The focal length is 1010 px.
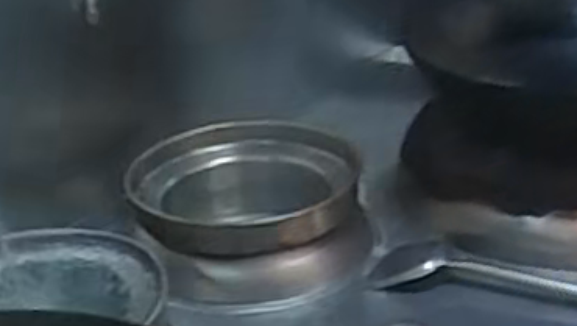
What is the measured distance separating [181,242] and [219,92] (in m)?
0.497

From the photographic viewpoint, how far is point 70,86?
1.596m

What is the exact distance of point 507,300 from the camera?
4.047ft

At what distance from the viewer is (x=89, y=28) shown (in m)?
1.504

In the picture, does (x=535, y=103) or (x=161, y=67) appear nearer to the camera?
(x=535, y=103)

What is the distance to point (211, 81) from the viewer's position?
68.85 inches

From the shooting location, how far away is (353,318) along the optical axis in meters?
1.278

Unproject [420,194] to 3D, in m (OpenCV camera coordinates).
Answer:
(0.176, 0.042, 1.360)

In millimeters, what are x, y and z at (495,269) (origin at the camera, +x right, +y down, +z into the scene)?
(263, 135, 1290)

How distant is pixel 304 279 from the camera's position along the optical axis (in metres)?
1.369

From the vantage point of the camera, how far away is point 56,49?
5.035 ft

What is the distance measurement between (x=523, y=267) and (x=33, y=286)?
0.610 meters

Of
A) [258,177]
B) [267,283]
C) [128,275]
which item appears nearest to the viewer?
[128,275]

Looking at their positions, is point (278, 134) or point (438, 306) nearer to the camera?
point (438, 306)

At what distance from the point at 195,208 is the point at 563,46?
0.606 meters

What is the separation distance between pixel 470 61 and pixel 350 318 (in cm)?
46.3

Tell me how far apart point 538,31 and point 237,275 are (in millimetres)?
609

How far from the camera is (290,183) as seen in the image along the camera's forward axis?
1.516 metres

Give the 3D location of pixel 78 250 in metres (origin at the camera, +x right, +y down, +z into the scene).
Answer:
(-0.260, 0.108, 1.238)

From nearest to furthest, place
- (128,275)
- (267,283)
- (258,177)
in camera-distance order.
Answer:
(128,275) → (267,283) → (258,177)

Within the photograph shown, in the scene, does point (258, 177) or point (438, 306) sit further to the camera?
point (258, 177)

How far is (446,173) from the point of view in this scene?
135.0 centimetres

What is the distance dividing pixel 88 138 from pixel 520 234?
0.753 m
